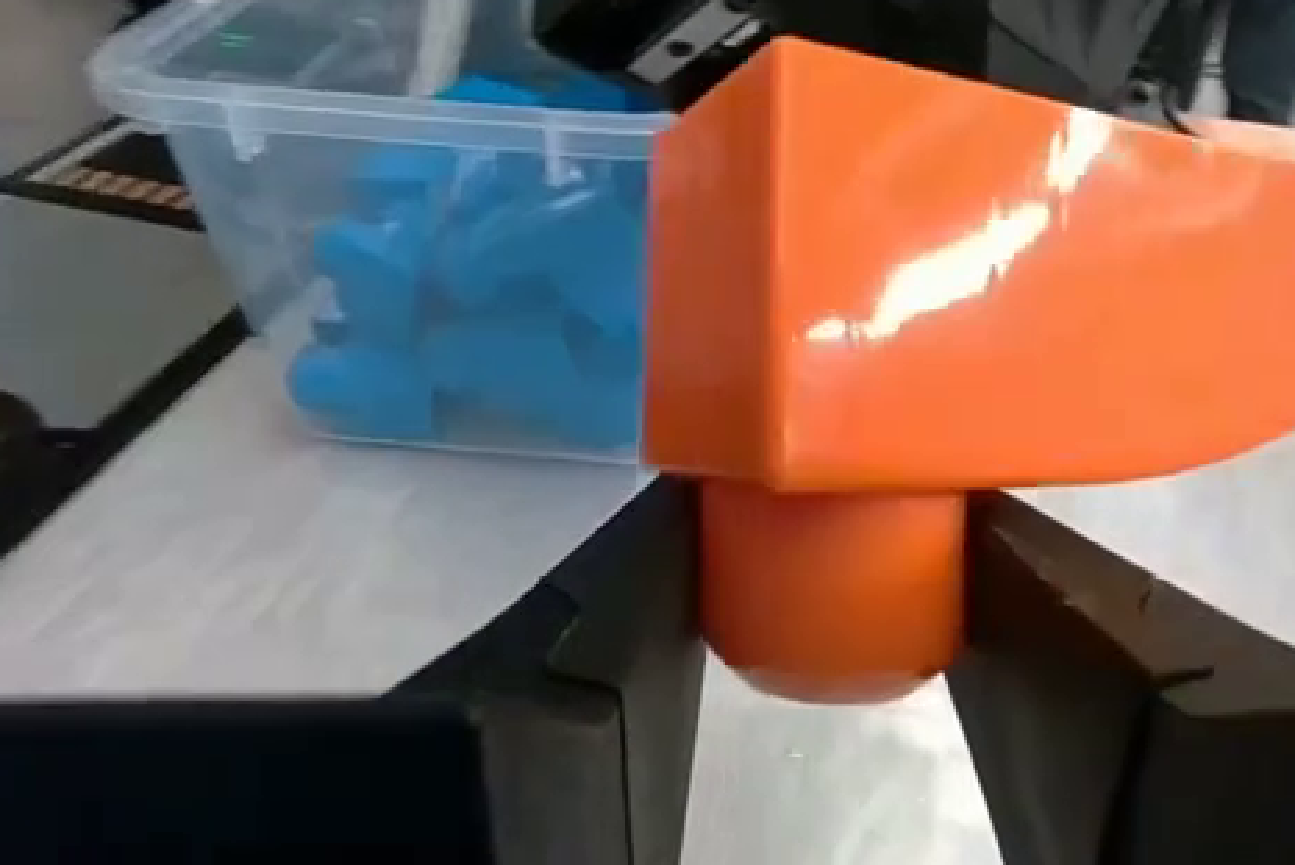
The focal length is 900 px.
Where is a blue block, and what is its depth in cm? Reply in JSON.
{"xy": [357, 387], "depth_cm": 33.0}
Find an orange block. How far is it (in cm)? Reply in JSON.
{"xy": [999, 290], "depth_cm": 8.0}
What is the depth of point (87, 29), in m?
2.708
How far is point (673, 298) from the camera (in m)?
0.090
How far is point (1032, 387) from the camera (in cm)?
8.1
